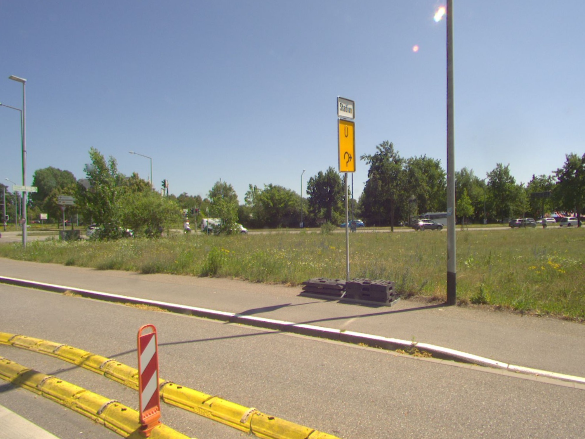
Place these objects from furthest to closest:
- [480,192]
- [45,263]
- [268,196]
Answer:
1. [480,192]
2. [268,196]
3. [45,263]

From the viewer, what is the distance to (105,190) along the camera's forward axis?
26525mm

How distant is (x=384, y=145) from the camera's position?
4555 cm

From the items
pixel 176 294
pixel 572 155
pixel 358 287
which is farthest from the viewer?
pixel 572 155

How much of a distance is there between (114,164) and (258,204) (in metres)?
44.6

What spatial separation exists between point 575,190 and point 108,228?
2189 inches

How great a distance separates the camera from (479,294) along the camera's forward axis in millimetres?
6457

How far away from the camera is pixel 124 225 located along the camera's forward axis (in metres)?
26.9

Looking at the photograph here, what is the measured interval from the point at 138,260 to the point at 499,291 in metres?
10.7

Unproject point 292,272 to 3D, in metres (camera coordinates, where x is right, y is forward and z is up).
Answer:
(0.02, 8.84, -1.18)

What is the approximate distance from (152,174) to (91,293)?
46874 mm

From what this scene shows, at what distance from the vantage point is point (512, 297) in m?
6.04

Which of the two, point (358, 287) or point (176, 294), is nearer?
point (358, 287)

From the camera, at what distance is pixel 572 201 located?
163 feet

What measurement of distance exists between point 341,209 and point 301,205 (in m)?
8.94

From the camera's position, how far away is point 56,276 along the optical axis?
11116 millimetres

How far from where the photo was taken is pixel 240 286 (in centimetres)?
859

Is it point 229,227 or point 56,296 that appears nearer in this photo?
point 56,296

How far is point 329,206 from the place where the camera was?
232 ft

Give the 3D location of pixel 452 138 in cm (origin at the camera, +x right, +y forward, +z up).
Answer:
(268, 619, 130)

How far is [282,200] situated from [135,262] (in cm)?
5534

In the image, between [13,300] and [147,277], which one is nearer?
[13,300]

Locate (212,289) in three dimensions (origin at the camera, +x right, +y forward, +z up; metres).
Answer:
(-1.71, 8.36, -1.44)
